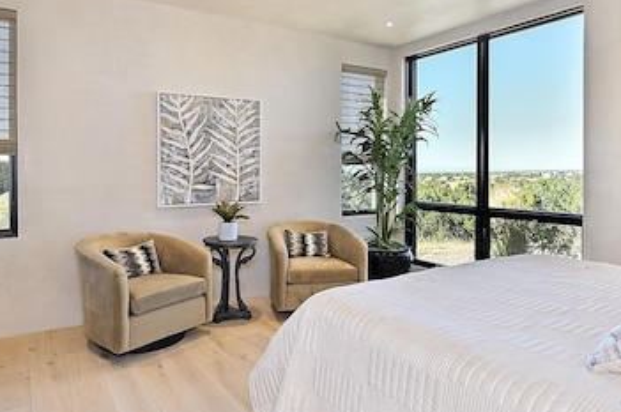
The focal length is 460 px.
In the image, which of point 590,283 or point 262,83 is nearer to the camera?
point 590,283

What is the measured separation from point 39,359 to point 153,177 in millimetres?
1661

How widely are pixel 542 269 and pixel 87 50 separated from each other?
3.65 metres

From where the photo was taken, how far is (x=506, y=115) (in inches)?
177

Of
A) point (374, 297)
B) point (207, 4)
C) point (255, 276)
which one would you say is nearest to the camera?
point (374, 297)

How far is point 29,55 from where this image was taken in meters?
3.38

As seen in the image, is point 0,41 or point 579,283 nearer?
point 579,283

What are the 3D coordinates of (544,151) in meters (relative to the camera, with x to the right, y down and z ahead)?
(2.08, -0.50, 4.22)

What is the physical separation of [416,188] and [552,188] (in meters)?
1.53

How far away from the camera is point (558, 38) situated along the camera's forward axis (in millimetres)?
4097

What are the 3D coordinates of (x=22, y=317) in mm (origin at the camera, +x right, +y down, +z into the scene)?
(-2265, 867, 3456)

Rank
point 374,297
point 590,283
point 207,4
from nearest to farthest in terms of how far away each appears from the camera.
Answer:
point 374,297
point 590,283
point 207,4

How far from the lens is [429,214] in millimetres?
5324

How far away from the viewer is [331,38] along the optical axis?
496 cm

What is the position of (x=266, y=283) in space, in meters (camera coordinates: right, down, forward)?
(-0.47, 0.80, 4.72)

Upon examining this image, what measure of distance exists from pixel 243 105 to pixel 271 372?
9.67 feet

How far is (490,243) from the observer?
15.3 ft

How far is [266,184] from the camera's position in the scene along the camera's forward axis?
460 centimetres

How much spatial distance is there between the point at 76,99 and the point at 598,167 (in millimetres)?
4215

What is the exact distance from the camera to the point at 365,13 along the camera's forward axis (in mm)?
4221

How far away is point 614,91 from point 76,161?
4.27 meters

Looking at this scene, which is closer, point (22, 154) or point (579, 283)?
point (579, 283)

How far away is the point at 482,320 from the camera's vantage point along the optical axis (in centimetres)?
175
